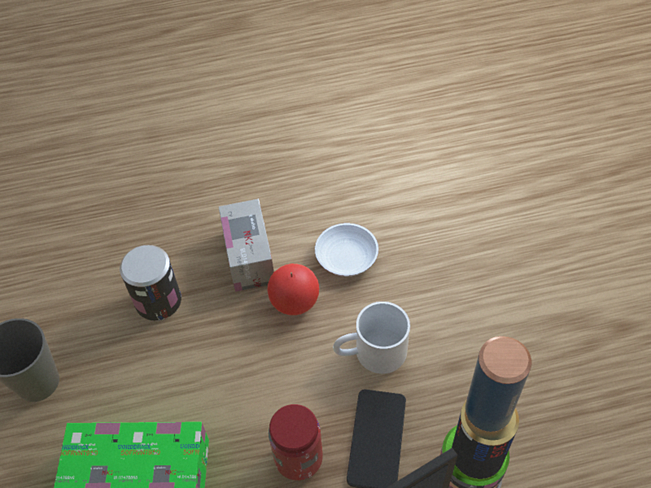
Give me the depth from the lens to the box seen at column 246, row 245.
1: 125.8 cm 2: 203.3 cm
1

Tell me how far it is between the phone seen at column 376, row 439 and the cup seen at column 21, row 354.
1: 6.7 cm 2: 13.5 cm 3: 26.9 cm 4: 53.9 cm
4

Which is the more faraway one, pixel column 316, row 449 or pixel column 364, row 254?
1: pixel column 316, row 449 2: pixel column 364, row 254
2

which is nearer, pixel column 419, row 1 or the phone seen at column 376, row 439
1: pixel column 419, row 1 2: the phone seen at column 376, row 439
2

